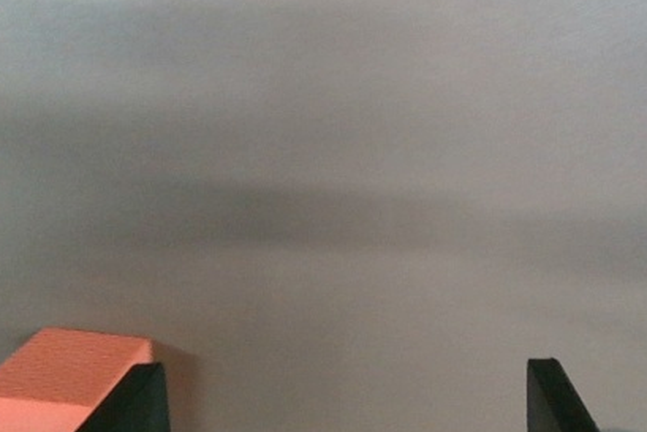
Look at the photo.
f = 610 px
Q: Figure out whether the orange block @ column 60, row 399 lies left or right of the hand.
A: left
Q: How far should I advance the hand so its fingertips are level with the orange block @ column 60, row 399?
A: 10.6 cm
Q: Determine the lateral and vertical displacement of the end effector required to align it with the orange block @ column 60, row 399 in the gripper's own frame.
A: left 13.7 cm and down 6.8 cm
